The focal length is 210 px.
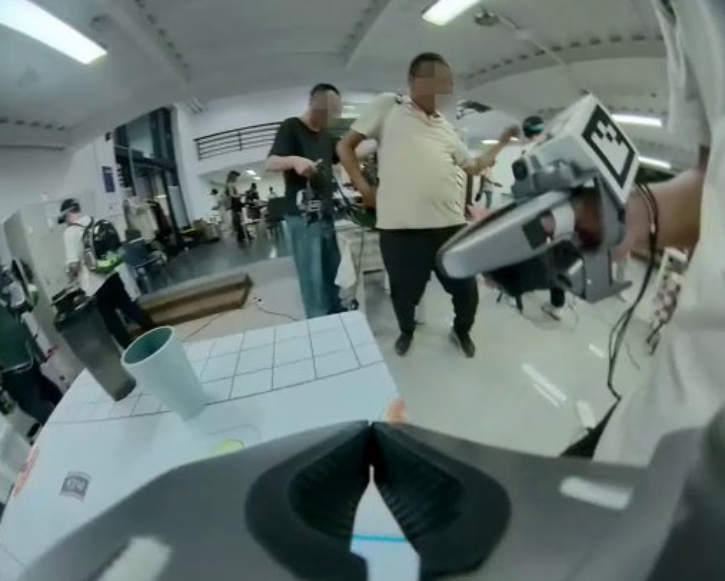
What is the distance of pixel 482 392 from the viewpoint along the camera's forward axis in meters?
1.096

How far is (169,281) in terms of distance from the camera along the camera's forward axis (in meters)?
2.796

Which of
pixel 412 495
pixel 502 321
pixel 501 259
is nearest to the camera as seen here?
pixel 412 495

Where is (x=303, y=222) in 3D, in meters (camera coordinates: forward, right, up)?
(1.299, -0.361, 0.425)

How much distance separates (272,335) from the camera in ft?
1.333

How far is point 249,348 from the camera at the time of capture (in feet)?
1.227

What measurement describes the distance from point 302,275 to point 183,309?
1.902 m

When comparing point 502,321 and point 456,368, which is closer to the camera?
point 456,368

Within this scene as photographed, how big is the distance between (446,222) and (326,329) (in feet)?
2.905

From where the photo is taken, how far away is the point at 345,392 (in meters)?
0.274

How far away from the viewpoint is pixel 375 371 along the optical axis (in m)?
0.305

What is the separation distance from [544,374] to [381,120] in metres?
1.793

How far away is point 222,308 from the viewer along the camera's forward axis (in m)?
2.208

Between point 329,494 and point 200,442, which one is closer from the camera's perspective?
point 329,494

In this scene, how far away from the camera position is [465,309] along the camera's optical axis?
4.381ft

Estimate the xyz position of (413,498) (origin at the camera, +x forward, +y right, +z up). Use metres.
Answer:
(0.058, 0.020, -0.078)

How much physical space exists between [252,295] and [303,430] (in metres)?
2.586

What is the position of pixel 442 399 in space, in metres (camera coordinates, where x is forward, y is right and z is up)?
(1.100, 0.466, -0.628)

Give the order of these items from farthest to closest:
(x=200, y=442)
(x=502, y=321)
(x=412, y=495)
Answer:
1. (x=502, y=321)
2. (x=200, y=442)
3. (x=412, y=495)

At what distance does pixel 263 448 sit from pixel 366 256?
1.354 m

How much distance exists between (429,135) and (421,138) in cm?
4.6

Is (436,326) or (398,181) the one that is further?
(436,326)

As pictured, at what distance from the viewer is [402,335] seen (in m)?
1.494
